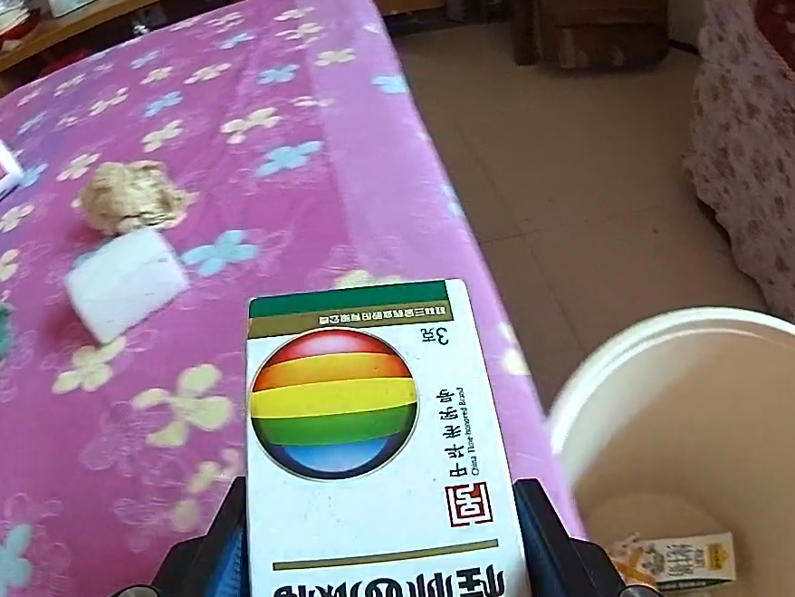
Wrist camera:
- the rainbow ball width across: 3.3 centimetres
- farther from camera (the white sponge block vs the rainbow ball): The white sponge block
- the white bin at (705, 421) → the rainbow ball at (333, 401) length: 38.3 centimetres
